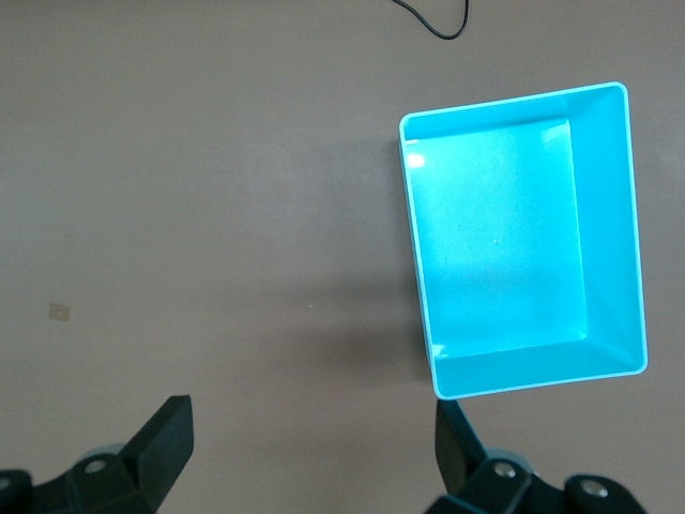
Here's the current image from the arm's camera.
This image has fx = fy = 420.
Q: Determine whether the spot at (x=507, y=147) is positioned at a distance of less than 20 cm from the camera. Return a boolean.
A: false
Q: Depth of the spot at (x=94, y=192) from the viewer in cm? No need to be exact.
A: 56
Q: distance from camera to the spot at (x=504, y=288) in cm? No need to be exact.
A: 56
Q: Quick one: depth of the spot at (x=64, y=82) in cm? No need to be exact.
A: 54
Q: How much is the distance from the spot at (x=507, y=147) to the spot at (x=504, y=288) in cm? No need to be exact.
A: 19
Q: Quick check: how far is the spot at (x=523, y=229) from the spot at (x=133, y=326) in cm? No need to be exact.
A: 55
Q: Give me the range from the camera to the spot at (x=513, y=39). Report lengths in cm. No need to be exact.
A: 52
Q: please estimate depth for the spot at (x=523, y=229)
Report lengths in cm. No need to be exact.
A: 55
